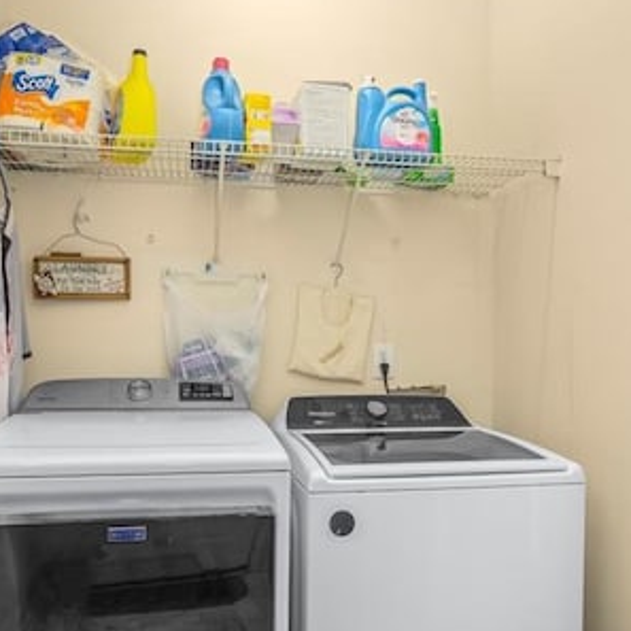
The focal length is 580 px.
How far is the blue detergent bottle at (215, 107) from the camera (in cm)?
174.6
